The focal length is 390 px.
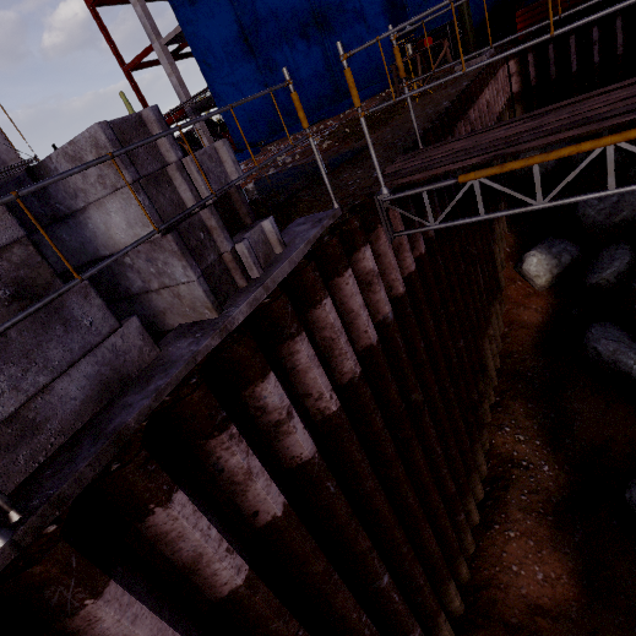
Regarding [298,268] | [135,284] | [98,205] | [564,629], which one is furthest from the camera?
[564,629]

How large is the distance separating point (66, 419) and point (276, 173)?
7821 millimetres

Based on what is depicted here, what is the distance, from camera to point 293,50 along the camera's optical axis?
66.5ft

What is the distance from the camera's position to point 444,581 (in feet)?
18.6

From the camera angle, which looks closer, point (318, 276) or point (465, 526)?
point (318, 276)

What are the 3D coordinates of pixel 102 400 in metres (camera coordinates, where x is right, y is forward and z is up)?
(-1.43, 2.52, -0.55)

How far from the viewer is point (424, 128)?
6639mm

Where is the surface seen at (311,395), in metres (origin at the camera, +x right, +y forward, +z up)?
(-0.06, 3.37, -0.67)

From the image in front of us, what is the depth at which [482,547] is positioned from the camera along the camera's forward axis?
6.82 m

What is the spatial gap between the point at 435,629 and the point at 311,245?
5557 mm

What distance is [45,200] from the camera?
9.54 ft

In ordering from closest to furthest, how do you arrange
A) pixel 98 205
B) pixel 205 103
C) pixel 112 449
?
pixel 112 449 < pixel 98 205 < pixel 205 103

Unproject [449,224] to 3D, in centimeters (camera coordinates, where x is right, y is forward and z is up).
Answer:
(135, 415, 96)

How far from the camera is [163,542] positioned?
85.7 inches

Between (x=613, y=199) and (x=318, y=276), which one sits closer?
(x=318, y=276)

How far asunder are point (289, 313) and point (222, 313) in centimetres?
53

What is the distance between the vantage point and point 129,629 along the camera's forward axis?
74.3 inches

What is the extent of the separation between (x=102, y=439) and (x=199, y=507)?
2.26ft

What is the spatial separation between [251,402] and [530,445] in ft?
23.6

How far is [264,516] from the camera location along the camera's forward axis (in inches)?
110

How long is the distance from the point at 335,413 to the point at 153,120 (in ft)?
8.89

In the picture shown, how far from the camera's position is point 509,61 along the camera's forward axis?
12069 millimetres

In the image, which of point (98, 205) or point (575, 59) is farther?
point (575, 59)
